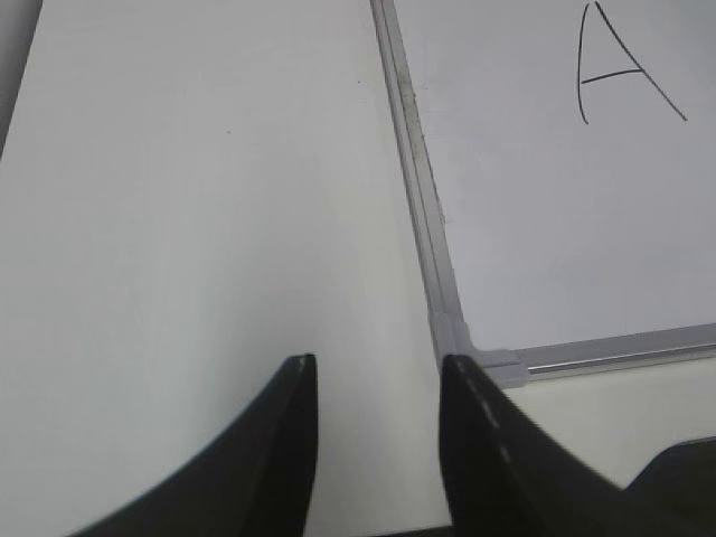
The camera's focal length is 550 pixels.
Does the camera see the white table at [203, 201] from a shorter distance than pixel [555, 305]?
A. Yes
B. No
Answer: B. No
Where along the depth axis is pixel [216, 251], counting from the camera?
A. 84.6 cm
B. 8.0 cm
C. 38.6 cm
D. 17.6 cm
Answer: C. 38.6 cm
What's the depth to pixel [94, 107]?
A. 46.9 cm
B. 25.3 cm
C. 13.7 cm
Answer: A. 46.9 cm
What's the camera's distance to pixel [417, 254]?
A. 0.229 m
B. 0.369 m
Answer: B. 0.369 m
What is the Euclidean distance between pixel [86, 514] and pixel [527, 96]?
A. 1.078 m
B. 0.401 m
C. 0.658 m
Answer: B. 0.401 m
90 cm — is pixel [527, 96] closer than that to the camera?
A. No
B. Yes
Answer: B. Yes
